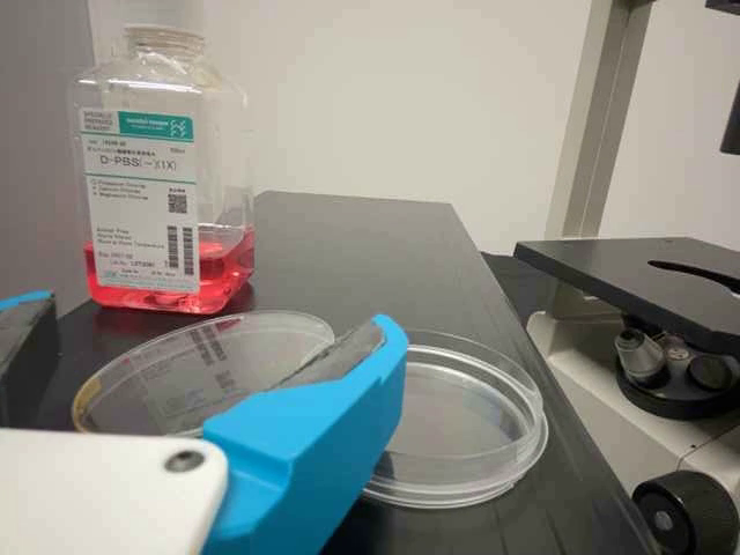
i need the depth for point <696, 290>
Spell it out. thirty centimetres
how far point <696, 290> from point <507, 28>
Spell it out. eighty-nine centimetres
What depth does the camera see point <368, 192> at? Spell it out. one hundred thirteen centimetres
Which is at less depth: point <500, 411> or point <507, 28>? point <500, 411>
Answer this for the image: point <230, 46> closer to the camera than point <74, 116>? no
At what distance from the camera does point <390, 108> appear? Spell it out. one hundred eight centimetres
